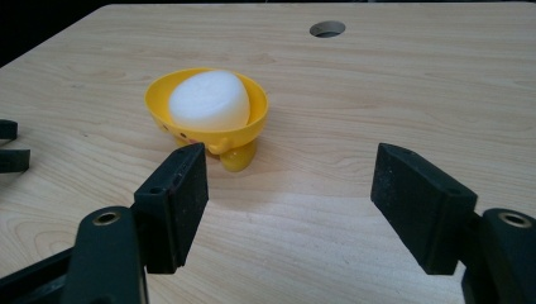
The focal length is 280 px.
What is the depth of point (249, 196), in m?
0.23
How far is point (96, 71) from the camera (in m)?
0.42
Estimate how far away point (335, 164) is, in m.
0.23
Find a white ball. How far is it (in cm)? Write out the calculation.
Location: (209, 100)
Opposite edges: (170, 101), (248, 101)
Size in pixels = 248 - 170 = 78 px
Real size: about 6.4 cm
Distance = focal length * real size / size in pixels = 280 * 6.4 / 78 = 23.0 cm
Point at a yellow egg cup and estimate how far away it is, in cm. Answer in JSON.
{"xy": [231, 143], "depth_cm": 21.1}
